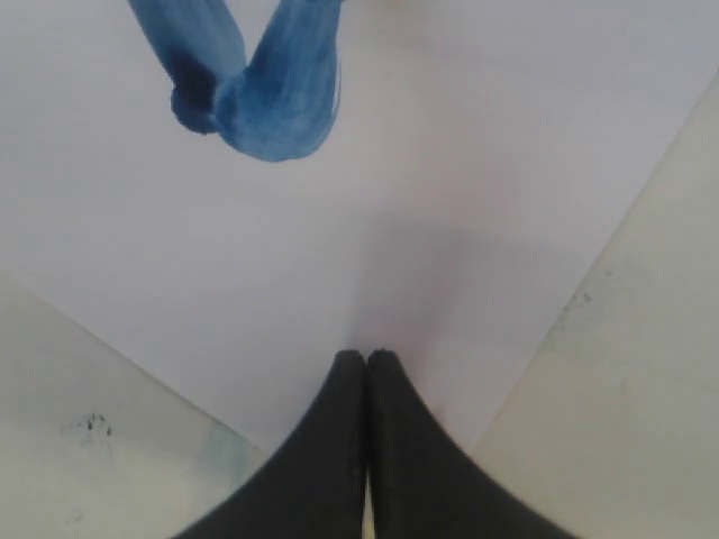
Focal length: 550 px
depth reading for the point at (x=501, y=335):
13.3cm
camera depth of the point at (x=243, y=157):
13.4cm
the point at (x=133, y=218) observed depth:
13.2cm
